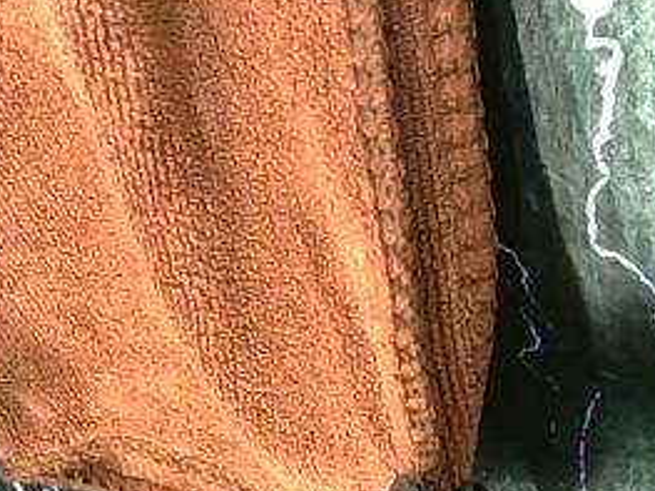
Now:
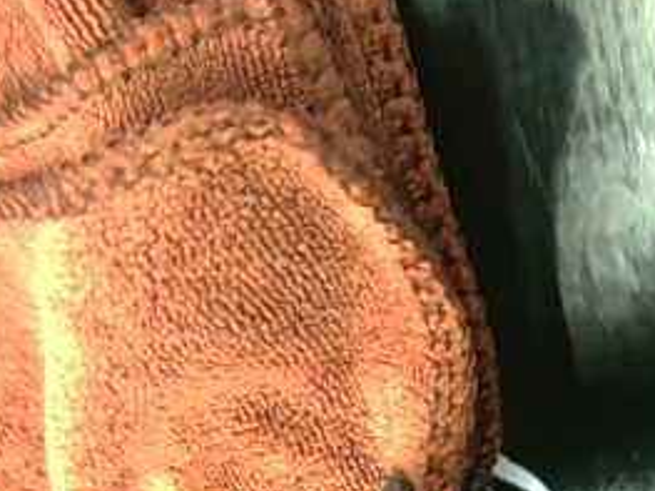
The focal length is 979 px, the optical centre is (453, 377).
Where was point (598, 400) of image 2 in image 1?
moved
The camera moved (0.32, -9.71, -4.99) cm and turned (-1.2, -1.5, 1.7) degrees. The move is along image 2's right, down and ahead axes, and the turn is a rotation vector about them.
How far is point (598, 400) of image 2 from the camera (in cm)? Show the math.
Same point in image 1: it moved, so can't triangulate
Estimated depth: about 13.2 cm
